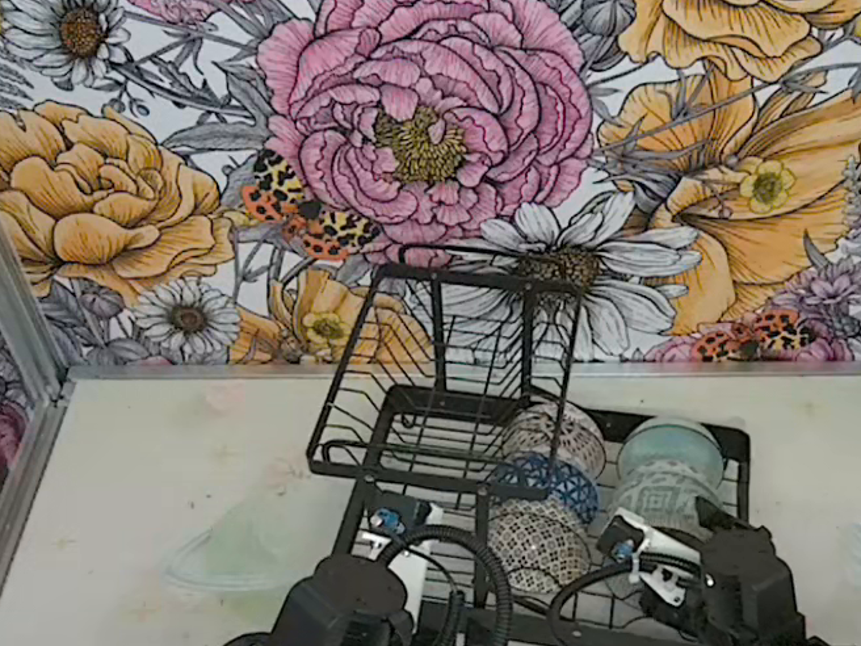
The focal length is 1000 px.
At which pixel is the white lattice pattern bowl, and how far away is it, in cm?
(566, 435), 111.8 cm
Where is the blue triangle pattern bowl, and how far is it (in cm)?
(570, 489), 107.1 cm
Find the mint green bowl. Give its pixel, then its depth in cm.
(670, 443), 107.0 cm
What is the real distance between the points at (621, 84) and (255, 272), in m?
0.468
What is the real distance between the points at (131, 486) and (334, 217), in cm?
37.7
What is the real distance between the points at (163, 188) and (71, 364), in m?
0.314
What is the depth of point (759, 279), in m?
1.180
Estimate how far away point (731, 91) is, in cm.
100.0
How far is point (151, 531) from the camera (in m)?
1.094
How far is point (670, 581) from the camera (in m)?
0.831
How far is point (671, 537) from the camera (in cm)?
85.5
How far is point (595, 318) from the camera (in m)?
1.225
